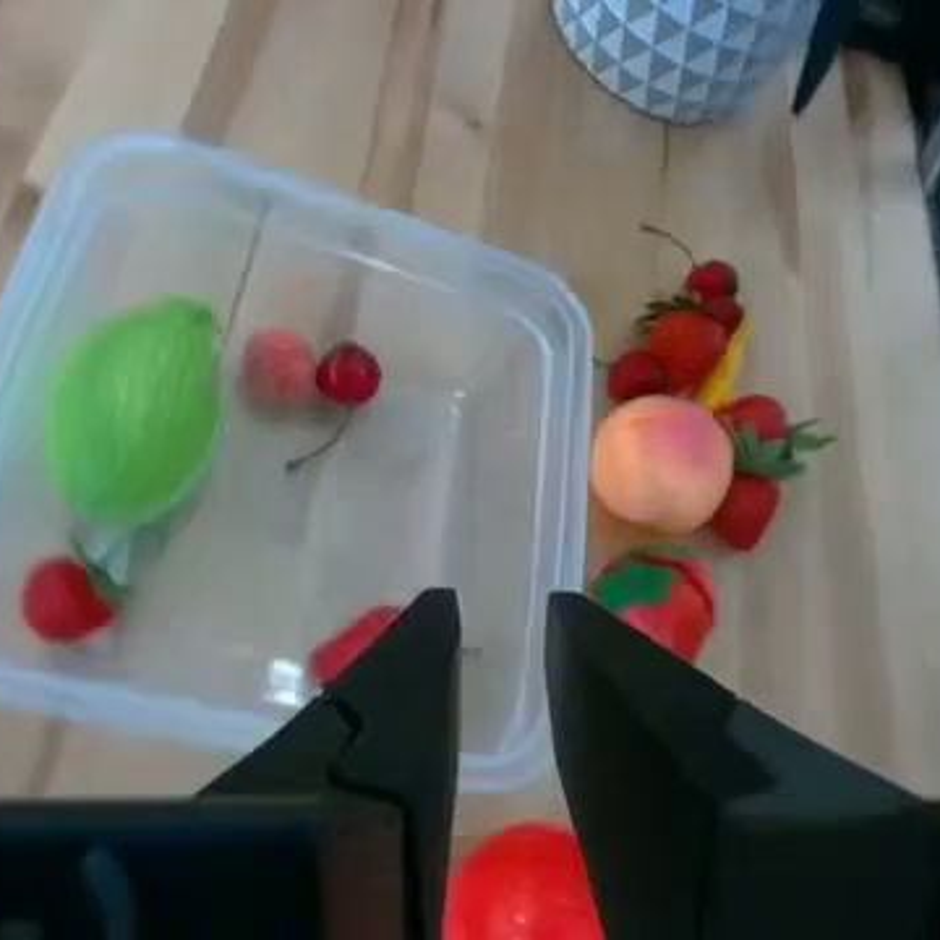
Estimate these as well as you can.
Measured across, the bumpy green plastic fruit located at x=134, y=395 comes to 2 inches.
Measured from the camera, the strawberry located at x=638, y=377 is 14 inches away.
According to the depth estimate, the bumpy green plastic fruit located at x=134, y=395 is 9 inches from the camera.
